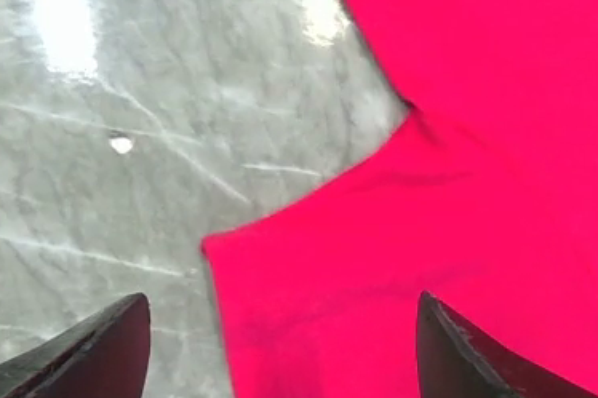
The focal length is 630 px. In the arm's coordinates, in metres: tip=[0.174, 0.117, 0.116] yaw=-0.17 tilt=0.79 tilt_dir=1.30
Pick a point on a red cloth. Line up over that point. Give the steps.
Red cloth: at (582, 16)
Where the gripper would land: (264, 254)
Gap right in the image ≈ 0.131 m
Gap up in the image ≈ 0.096 m
Image right, in the arm's axes = (cos(yaw), sin(yaw)) = (cos(-0.17), sin(-0.17)) = (0.986, -0.169)
Image up, in the arm's axes = (-sin(yaw), cos(yaw)) = (0.169, 0.986)
Move = gap right * image right + gap up * image up = 0.131 * (0.986, -0.169) + 0.096 * (0.169, 0.986) = (0.145, 0.073) m
New position = tip + move = (0.174, 0.117) + (0.145, 0.073) = (0.319, 0.190) m
Length of the move = sqrt(0.145^2 + 0.073^2) = 0.162 m
Lined up before the move (within 0.02 m)? 0.162 >= 0.02, so no
